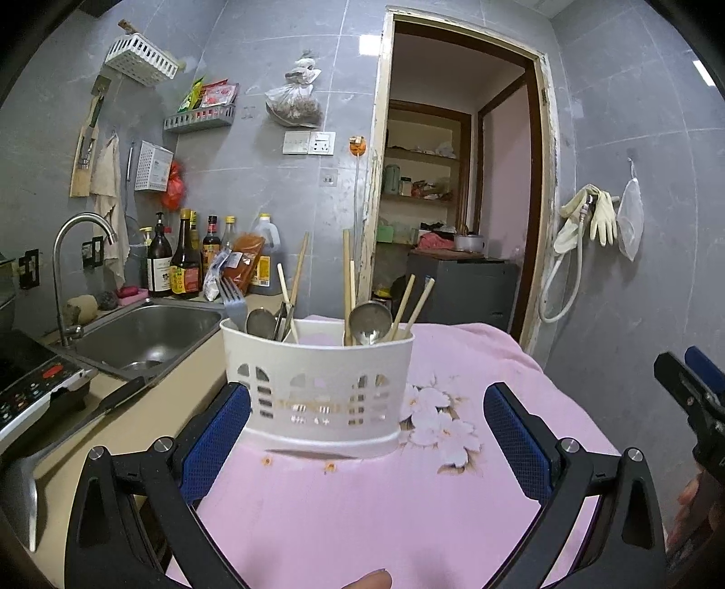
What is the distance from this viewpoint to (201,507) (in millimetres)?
158

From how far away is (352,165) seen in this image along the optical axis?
2.714ft

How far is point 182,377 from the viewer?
0.339 metres

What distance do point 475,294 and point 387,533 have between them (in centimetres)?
131.0

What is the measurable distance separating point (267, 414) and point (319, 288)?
0.710 m

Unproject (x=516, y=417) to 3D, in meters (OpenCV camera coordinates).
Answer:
(0.054, 0.039, 0.081)

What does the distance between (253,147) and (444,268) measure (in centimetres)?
97.5

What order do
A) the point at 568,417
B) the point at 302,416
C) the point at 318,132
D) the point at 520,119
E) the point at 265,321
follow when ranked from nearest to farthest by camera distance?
the point at 302,416 < the point at 265,321 < the point at 568,417 < the point at 318,132 < the point at 520,119

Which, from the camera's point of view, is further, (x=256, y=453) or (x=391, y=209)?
(x=391, y=209)

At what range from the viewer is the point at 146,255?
2.273 feet

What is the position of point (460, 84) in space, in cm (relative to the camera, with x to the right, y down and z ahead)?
(79.1, -181.7, 165.1)

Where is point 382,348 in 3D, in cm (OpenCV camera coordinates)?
(1.5, 3.6, 23.3)

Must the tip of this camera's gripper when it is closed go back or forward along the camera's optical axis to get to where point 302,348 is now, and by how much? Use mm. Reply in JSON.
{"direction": "forward", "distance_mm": 91}

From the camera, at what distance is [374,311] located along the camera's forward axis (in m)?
0.271

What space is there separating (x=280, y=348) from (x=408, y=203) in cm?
214.5

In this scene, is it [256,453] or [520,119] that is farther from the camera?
[520,119]

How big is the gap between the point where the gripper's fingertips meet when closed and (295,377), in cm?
11.6

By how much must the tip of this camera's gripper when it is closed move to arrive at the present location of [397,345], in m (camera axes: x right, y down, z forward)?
(0.029, -0.001, 0.108)

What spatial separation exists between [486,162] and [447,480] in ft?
6.977

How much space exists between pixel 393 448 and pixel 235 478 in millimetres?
165

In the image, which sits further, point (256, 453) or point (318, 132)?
point (318, 132)

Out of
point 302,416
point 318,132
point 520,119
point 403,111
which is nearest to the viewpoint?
point 302,416

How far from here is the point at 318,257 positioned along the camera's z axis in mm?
901

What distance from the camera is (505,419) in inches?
3.45

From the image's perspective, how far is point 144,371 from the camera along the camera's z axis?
319mm

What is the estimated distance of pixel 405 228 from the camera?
2.158m

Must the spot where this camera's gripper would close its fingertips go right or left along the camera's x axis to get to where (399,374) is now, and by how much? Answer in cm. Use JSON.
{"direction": "right", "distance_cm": 3.3}
